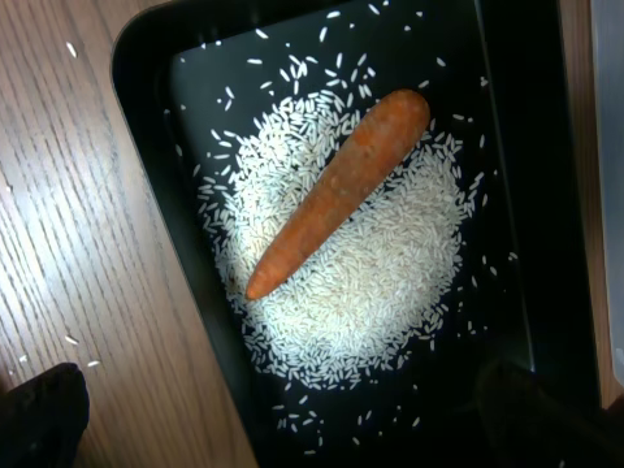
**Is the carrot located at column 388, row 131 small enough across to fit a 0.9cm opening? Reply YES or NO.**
NO

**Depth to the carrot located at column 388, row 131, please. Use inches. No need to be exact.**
8in.

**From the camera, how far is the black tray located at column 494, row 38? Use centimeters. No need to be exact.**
21cm or so.

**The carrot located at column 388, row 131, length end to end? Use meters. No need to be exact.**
I'd put the carrot located at column 388, row 131 at 0.13m.

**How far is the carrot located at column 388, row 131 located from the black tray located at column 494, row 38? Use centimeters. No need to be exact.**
About 8cm, straight-line.

